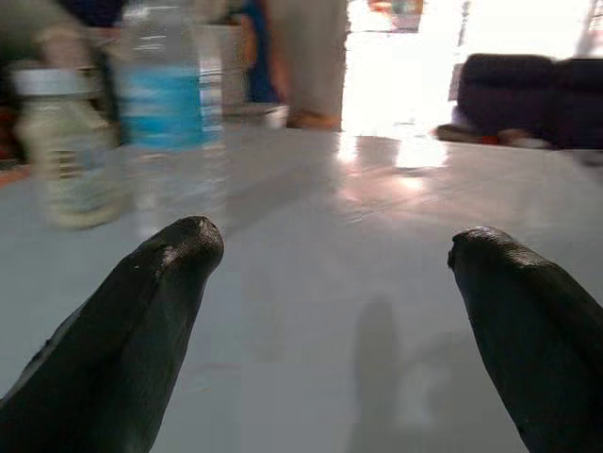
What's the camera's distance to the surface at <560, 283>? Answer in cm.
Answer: 7.0
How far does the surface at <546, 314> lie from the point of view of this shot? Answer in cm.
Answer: 6.7
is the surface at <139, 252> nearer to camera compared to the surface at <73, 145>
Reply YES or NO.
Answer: YES
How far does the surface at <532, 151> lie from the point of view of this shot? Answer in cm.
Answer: 72.2
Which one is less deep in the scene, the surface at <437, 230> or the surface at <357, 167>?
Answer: surface at <437, 230>
